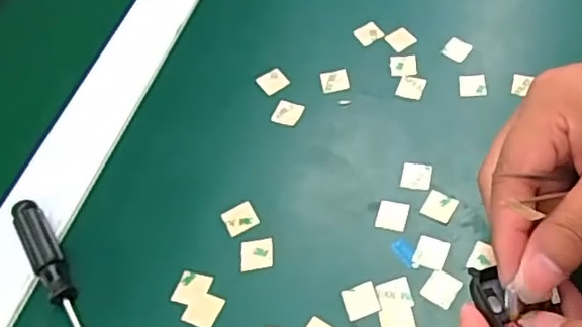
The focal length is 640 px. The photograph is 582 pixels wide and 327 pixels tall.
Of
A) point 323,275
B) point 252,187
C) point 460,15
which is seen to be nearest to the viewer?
point 323,275

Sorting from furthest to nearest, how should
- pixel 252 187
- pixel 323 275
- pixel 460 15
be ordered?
pixel 460 15, pixel 252 187, pixel 323 275

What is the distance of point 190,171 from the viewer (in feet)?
1.202

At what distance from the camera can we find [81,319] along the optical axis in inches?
13.15

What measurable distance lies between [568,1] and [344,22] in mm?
148

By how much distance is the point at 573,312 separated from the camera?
0.860ft

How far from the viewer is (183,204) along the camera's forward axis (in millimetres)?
357

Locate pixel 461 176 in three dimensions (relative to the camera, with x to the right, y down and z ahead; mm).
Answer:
(91, 7, 335)

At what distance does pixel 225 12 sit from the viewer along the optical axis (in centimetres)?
43.1

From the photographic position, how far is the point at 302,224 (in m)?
0.341

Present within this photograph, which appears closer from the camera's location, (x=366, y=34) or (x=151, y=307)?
(x=151, y=307)

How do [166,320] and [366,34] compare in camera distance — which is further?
[366,34]

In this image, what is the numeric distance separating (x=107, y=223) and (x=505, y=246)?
20.6 cm

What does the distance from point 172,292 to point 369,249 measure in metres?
0.096

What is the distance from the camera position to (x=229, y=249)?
342mm

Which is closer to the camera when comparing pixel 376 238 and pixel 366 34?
pixel 376 238

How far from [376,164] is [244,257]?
0.272 ft

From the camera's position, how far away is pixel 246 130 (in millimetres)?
377

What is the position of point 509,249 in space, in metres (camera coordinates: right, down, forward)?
(0.088, 0.035, 0.250)

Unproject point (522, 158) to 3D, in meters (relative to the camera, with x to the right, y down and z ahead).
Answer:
(0.092, -0.001, 0.245)

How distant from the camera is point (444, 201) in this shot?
330 mm

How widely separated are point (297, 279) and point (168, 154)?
104mm

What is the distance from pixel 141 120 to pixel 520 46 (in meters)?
0.228
